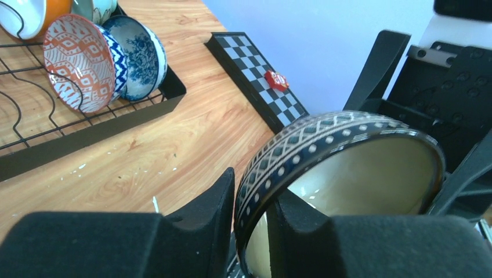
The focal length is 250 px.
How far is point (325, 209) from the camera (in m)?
0.164
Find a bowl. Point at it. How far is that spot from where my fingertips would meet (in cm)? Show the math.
Where the fingertips would meet: pixel (249, 172), depth ≈ 14.9 cm
Bowl: pixel (357, 163), depth ≈ 15.1 cm
Ahead = object depth - fingertip depth = 15.1 - 14.9 = 0.2 cm
Right of the fingertips ≈ 6.6 cm
Down from the fingertips ≈ -0.5 cm
Distance = √(ahead² + right² + down²) = √(0.2² + 6.6² + (-0.5)²) = 6.6 cm
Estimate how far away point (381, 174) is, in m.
0.147
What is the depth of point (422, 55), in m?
0.188
